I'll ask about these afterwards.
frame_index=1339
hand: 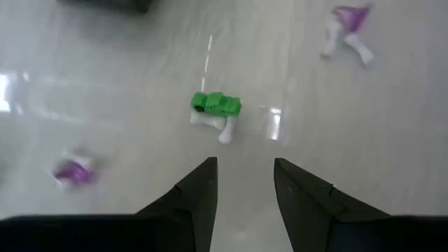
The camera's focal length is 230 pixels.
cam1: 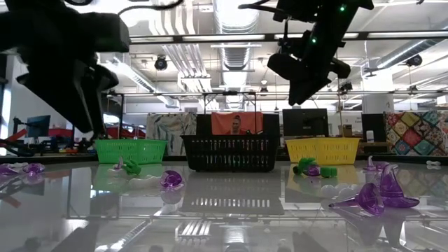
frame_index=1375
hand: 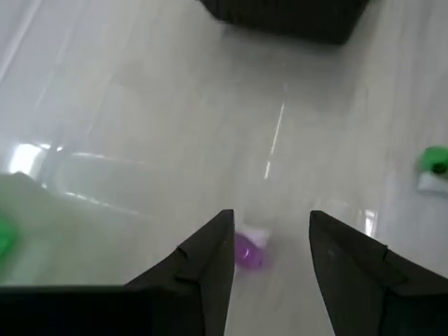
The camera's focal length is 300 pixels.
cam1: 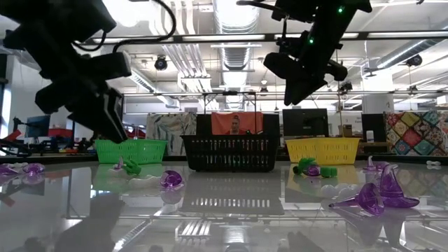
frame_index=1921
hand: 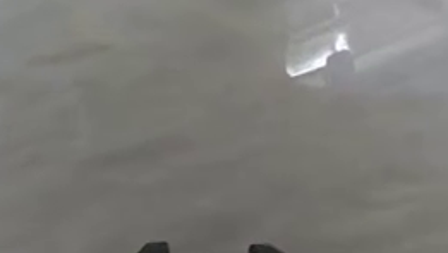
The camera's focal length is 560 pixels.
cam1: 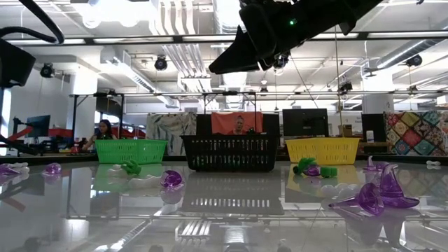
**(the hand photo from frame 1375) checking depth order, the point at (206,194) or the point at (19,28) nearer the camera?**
point at (206,194)

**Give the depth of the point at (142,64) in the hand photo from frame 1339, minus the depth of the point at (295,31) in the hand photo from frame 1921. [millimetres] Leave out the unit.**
63

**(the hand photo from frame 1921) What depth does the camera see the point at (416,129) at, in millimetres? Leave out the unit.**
112

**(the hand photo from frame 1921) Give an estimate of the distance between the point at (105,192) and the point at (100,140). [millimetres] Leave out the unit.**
11

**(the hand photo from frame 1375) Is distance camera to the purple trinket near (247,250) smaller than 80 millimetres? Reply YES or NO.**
NO

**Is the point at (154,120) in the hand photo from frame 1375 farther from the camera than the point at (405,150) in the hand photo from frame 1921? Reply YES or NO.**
YES

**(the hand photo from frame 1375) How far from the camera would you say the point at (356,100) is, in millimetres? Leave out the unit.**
163

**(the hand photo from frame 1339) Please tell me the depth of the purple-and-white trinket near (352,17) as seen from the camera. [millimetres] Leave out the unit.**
163

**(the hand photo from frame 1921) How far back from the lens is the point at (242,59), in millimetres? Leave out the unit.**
108

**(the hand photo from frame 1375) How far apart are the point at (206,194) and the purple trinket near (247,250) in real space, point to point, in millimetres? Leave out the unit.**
38

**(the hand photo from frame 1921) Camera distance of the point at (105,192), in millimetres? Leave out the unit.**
111

